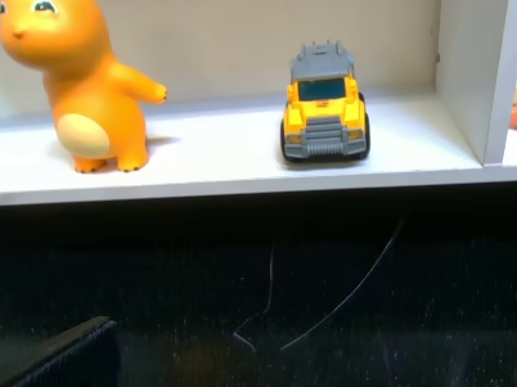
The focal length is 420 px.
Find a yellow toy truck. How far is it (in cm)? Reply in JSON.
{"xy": [324, 126], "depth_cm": 27.9}
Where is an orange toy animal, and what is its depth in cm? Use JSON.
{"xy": [53, 23], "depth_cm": 26.0}
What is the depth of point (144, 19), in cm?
43.4
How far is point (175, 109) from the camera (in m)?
0.45
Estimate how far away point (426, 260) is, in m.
0.35
